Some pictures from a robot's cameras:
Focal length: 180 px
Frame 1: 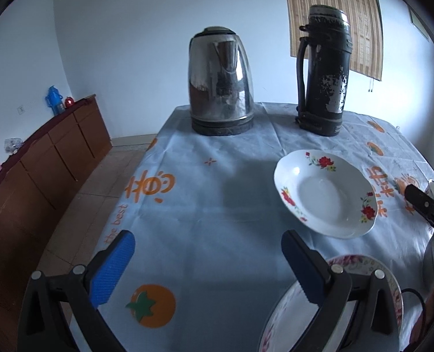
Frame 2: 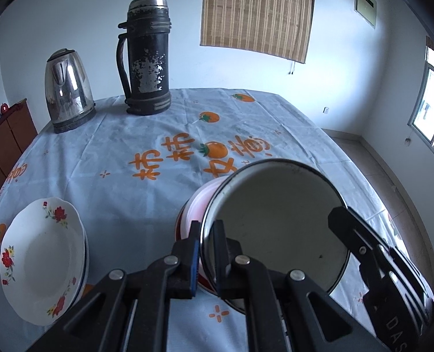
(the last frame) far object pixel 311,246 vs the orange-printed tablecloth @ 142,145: The orange-printed tablecloth @ 142,145.
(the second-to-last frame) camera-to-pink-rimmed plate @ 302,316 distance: 0.4 feet.
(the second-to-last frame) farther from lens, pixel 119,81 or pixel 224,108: Pixel 119,81.
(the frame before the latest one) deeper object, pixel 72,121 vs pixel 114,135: Pixel 114,135.
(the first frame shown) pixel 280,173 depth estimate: 0.8 feet.
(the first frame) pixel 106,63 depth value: 4.5 feet.
